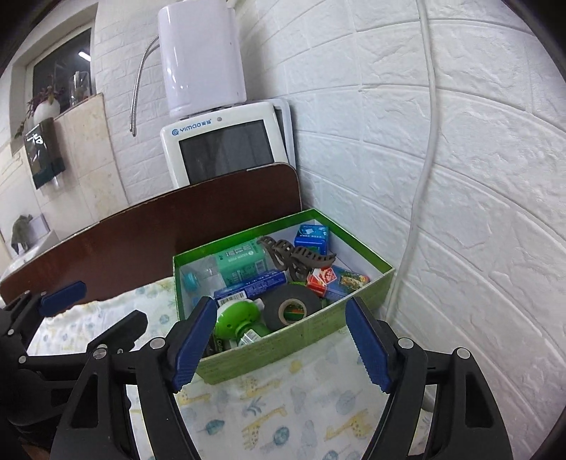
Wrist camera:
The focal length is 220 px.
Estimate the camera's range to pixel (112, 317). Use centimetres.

Roughly 30.8 centimetres.

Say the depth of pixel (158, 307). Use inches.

13.1 inches or so.

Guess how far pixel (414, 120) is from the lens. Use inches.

Roughly 6.2 inches.

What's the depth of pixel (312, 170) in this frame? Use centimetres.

Its depth is about 37.8 centimetres.

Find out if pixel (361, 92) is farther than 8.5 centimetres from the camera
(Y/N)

Y

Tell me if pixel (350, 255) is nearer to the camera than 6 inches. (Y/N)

N

